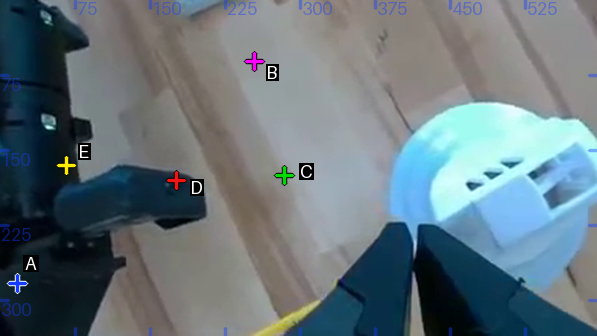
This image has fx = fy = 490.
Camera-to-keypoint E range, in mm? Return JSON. {"result_mm": 255}
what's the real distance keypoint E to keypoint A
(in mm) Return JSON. {"result_mm": 60}
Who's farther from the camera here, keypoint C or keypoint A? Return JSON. {"result": "keypoint C"}
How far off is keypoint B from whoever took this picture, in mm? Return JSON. {"result_mm": 350}
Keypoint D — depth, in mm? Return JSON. {"result_mm": 220}
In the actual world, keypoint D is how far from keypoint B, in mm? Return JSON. {"result_mm": 154}
